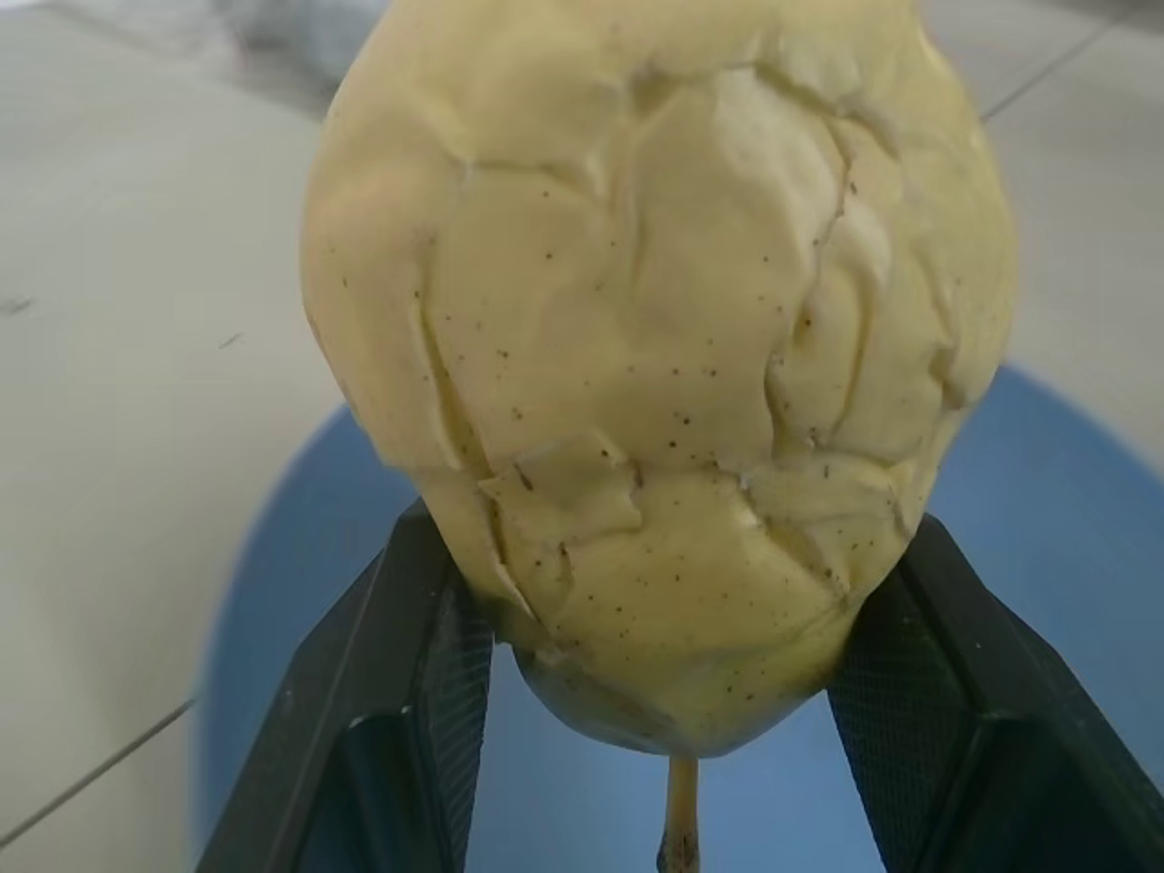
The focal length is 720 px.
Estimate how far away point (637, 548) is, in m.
0.06
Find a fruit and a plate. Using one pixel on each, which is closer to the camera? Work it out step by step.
Fruit: at (655, 366), depth ~ 5.5 cm
Plate: at (1072, 510), depth ~ 15.7 cm
Depths: 5.5 < 15.7
Answer: fruit
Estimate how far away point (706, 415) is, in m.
0.06
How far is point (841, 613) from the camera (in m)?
0.07
